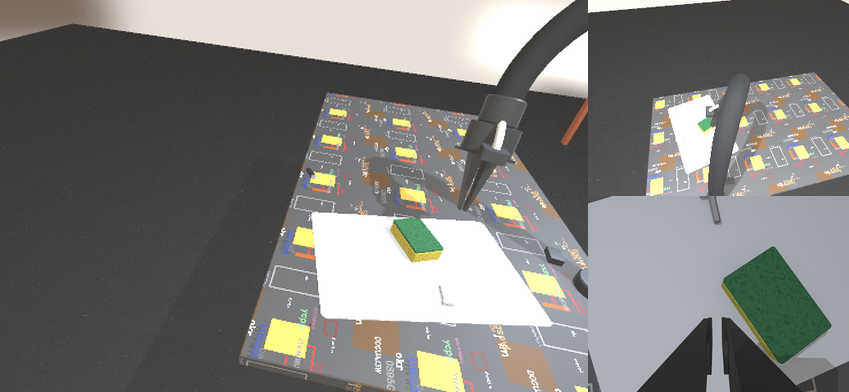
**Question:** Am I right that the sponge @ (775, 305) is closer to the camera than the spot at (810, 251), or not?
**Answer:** yep

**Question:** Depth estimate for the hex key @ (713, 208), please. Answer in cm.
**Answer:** approx. 23.4 centimeters

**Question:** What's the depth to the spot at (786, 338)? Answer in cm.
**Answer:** approx. 19.0 centimeters

